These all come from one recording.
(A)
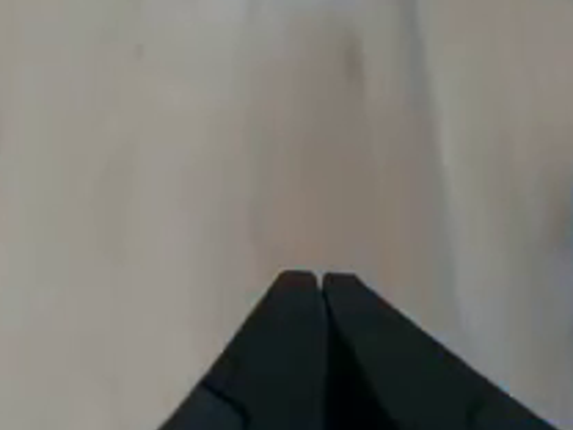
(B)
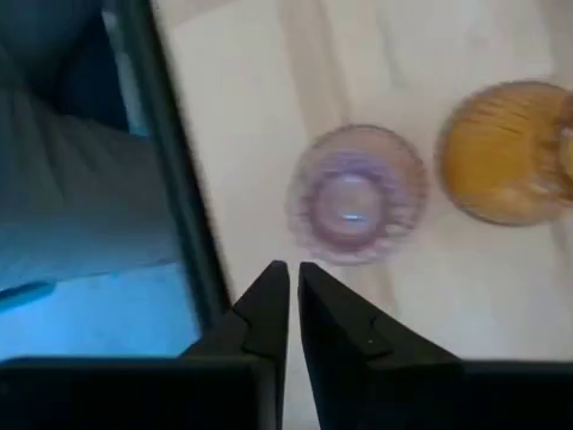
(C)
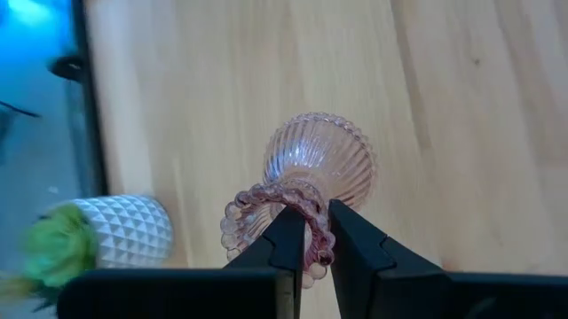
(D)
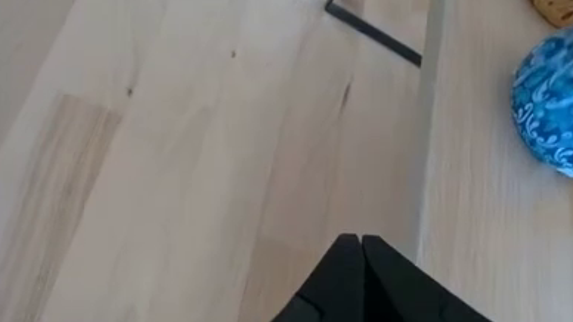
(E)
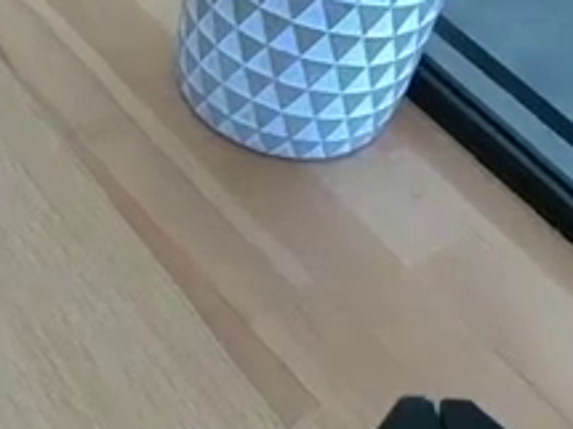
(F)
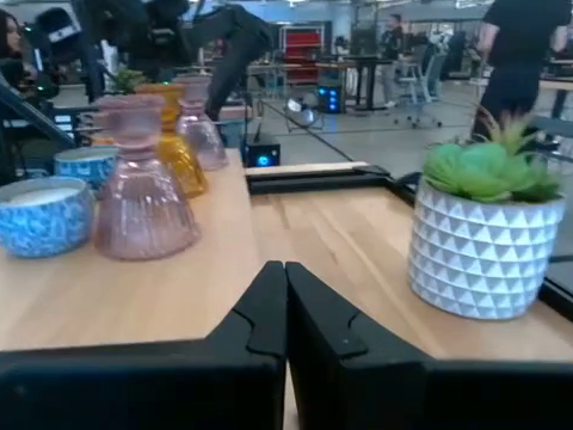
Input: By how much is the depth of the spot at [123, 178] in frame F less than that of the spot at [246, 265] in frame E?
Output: 20.2 centimetres.
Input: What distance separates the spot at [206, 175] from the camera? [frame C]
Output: 44.0 centimetres.
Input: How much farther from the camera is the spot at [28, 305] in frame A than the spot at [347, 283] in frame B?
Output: 5.9 centimetres.
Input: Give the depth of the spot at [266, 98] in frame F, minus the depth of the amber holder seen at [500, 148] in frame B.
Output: 511.5 centimetres.
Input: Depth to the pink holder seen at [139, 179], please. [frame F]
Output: 22.6 centimetres.
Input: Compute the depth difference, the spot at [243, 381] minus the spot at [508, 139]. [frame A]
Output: -9.2 centimetres.
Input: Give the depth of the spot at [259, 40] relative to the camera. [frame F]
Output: 76.7 centimetres.
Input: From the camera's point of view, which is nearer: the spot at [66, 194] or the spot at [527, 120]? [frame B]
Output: The spot at [527, 120].
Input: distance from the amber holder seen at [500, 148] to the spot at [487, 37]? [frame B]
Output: 6.2 centimetres.
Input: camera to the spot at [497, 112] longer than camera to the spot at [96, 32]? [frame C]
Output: No.
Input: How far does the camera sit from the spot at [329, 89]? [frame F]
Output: 526.7 centimetres.
